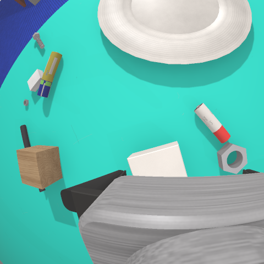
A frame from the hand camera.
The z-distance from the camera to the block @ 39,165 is 17 centimeters.
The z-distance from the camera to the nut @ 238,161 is 15 centimeters.
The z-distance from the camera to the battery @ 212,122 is 15 centimeters.
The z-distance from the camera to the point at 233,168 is 14 centimeters.
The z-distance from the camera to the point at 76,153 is 20 centimeters.
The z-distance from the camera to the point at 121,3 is 17 centimeters.
